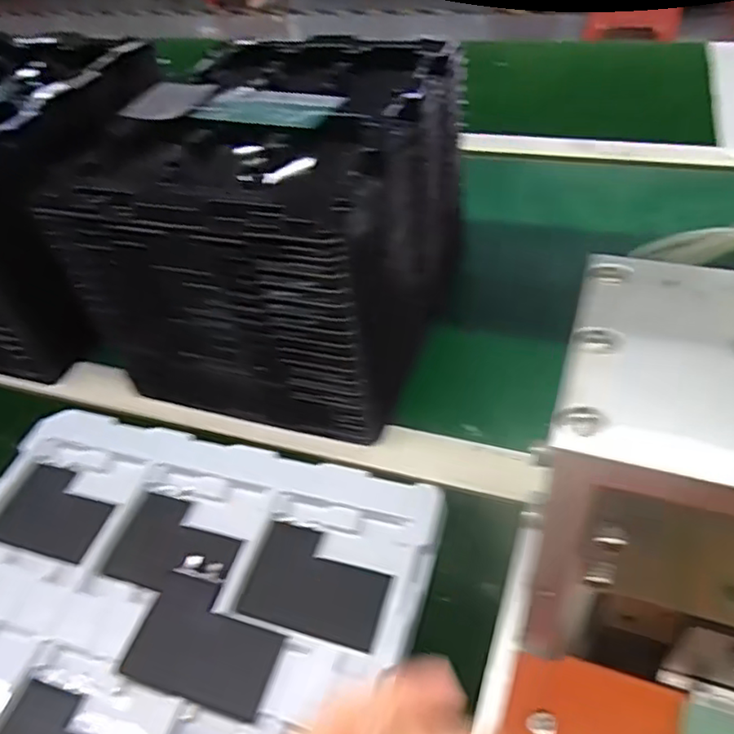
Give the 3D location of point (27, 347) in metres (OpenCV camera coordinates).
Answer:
(-0.280, -0.016, 0.519)

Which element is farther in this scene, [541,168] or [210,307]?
[541,168]

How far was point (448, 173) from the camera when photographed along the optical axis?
520 millimetres

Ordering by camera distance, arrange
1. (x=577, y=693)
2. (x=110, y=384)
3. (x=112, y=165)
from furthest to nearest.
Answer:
(x=110, y=384)
(x=112, y=165)
(x=577, y=693)

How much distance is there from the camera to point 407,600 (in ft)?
1.210

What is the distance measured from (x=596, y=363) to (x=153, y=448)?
1.220 ft

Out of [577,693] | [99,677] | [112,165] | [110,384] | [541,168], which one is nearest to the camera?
[577,693]

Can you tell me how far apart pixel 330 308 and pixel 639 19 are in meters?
2.537

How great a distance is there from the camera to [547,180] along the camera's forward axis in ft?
2.174

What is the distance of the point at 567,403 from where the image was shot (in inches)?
6.49

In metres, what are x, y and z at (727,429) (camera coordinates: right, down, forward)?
(0.088, 0.015, 0.154)

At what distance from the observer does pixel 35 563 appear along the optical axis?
0.420 metres

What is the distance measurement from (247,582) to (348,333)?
16.8cm

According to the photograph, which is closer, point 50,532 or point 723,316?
point 723,316

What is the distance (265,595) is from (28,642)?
143 millimetres

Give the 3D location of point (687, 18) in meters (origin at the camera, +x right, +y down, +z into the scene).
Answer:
(1.206, -1.310, 2.365)

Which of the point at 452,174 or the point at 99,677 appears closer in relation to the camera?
the point at 99,677

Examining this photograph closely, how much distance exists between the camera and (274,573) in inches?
15.71

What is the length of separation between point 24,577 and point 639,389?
1.309 ft

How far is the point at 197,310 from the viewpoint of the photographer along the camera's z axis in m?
0.419

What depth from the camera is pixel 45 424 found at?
19.26 inches

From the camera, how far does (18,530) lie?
0.450 m

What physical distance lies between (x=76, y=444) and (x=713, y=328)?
45.3cm
